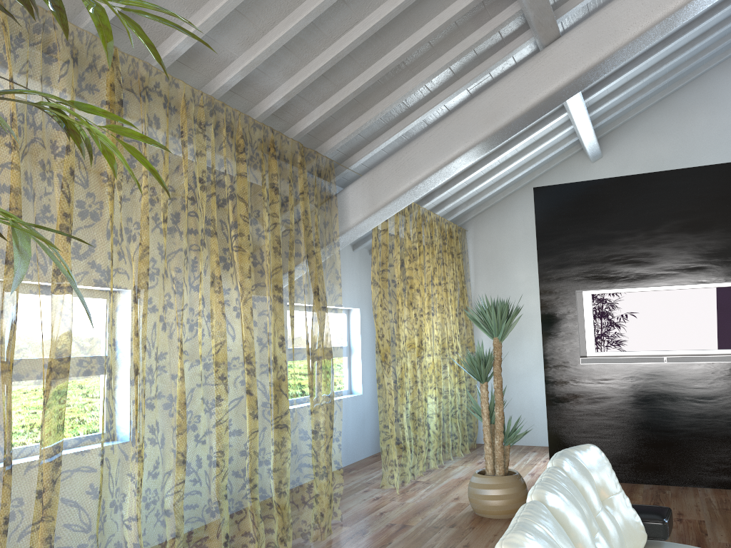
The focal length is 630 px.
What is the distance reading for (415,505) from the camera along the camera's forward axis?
4.77 meters

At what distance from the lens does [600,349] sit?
541cm

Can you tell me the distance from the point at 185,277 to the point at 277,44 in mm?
3436

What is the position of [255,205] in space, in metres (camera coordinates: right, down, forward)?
(-1.53, -0.95, 8.79)

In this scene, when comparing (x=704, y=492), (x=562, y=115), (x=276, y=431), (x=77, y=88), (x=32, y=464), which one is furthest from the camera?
(x=276, y=431)

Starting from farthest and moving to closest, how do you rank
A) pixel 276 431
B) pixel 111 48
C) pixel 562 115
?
1. pixel 276 431
2. pixel 562 115
3. pixel 111 48

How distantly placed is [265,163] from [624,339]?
483cm

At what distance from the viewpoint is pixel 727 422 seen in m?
5.01

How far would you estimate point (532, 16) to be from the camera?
389 cm

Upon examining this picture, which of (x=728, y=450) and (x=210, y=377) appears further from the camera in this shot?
(x=210, y=377)

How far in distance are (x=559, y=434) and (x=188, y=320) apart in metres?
4.58

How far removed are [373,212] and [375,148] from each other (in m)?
0.57

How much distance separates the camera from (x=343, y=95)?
4130 mm

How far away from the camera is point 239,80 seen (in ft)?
11.5

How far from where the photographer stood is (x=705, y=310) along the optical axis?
510cm

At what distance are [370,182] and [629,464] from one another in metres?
3.19

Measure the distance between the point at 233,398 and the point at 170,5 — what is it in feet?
19.0

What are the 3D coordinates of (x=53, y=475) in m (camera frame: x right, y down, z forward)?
(-4.89, 3.17, 9.94)

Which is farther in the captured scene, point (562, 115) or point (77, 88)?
point (77, 88)

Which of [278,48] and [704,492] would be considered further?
[704,492]

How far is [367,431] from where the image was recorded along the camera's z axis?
22.6ft

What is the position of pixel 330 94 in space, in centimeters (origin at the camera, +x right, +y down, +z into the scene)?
(-23, -117, 414)

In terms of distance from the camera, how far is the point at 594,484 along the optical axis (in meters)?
2.32
